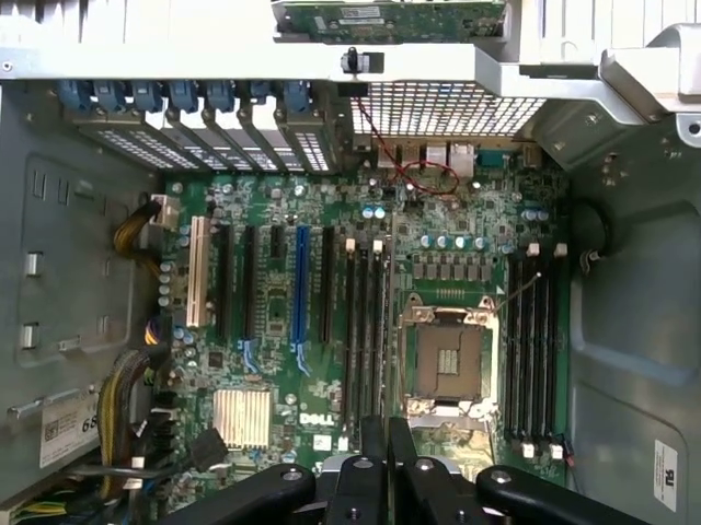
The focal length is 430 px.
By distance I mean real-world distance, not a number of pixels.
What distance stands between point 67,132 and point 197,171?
4.27 inches

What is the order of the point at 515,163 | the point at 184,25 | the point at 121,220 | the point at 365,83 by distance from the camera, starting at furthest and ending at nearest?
the point at 184,25 > the point at 515,163 > the point at 121,220 > the point at 365,83

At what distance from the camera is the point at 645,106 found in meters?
0.194

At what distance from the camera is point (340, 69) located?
194 millimetres

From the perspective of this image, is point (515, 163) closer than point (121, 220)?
No

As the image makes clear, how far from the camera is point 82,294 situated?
26.8 cm

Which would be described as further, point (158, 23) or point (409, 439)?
point (158, 23)

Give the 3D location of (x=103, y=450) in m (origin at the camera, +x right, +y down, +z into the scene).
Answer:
(-0.153, 0.114, 0.266)

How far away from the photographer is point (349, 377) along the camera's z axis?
33.3 centimetres

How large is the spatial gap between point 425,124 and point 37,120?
0.732 feet

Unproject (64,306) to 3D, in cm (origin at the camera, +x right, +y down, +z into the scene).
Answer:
(-16.9, 2.3, 25.2)

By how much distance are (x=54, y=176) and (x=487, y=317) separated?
0.301m

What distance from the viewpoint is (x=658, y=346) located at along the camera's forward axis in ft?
0.732

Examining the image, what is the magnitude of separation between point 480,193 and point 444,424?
181 millimetres

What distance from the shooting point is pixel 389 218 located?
341 millimetres

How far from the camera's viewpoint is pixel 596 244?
0.297 m

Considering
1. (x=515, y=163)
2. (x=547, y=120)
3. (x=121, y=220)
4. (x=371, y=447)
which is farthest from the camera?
(x=515, y=163)

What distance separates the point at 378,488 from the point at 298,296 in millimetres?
250

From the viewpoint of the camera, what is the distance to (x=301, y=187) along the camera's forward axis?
0.345 metres

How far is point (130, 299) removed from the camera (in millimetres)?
320

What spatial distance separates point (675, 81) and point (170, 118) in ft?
0.817

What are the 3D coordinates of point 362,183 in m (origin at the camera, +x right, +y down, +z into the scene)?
(0.010, -0.067, 0.344)

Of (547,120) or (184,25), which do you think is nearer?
(547,120)
